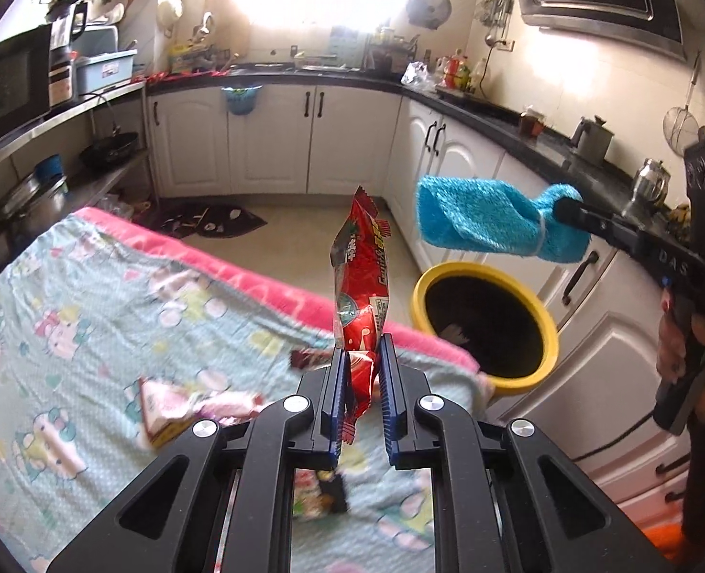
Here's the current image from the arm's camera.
Is the separation between the yellow bin located at <484, 328> and the camera under 100 centimetres? Answer: Yes
Need the farther of the spot at pixel <182, 293> and the red snack wrapper located at <362, 280> from the camera. Answer: The spot at pixel <182, 293>
In three-dimensional space, how far apart are the spot at pixel <223, 207> and the red snack wrapper located at <362, 280>? Answer: 154.7 centimetres
I'd like the distance from the camera to the spot at pixel <319, 113>. Answer: 120.6 centimetres
how far is it the spot at pixel <536, 140> to the yellow bin located at <484, 328> Answer: 55.1 centimetres
Let me know the depth of the spot at pixel <173, 407>. Answer: 19.9 centimetres
What distance is there between the spot at pixel <182, 293> and the spot at pixel <173, 407>? Answer: 15.9 centimetres
From where the camera stands, is the spot at pixel <536, 140> or the spot at pixel <122, 244> closer? Answer: The spot at pixel <122, 244>
